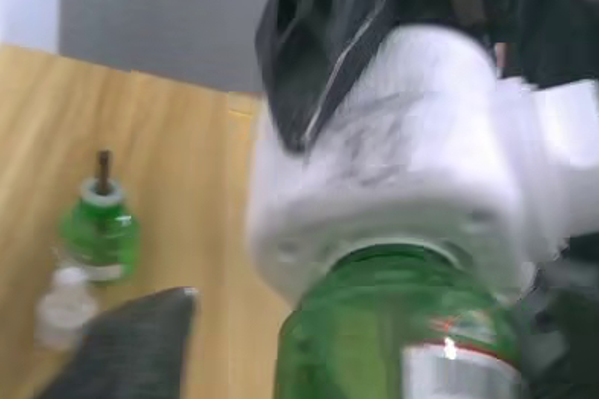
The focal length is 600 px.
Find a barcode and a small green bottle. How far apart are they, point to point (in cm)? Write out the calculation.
Barcode: pixel (459, 383), depth ≈ 8.5 cm
Small green bottle: pixel (101, 230), depth ≈ 30.5 cm
Gap in the image plane ≈ 14.0 cm
Depth gap = 30.5 - 8.5 = 22.0 cm
Straight-line distance = sqrt(gap in the image plane^2 + depth gap^2) = sqrt(14.0^2 + 22.0^2) = 26.1 cm
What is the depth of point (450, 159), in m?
0.095
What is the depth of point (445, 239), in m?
0.101
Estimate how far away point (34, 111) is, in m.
0.425
